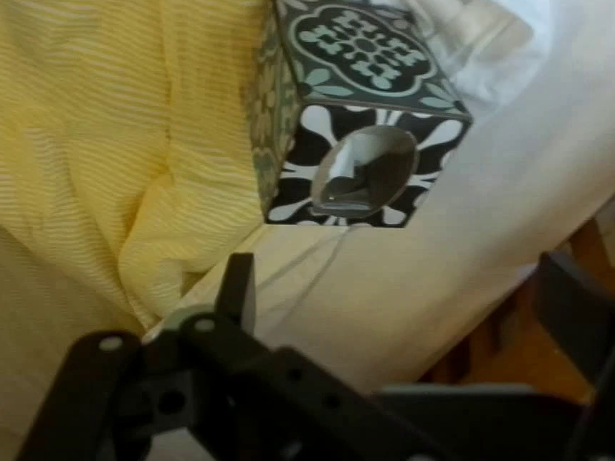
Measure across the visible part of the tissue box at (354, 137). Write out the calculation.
Physical size ≈ 16.2 cm
Edge pixels: (339, 224), (378, 6)
Size in pixels = sqrt((378 - 339)^2 + (224 - 6)^2) = 221 px
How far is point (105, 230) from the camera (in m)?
0.632
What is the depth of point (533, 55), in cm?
38.4
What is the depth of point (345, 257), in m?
0.596
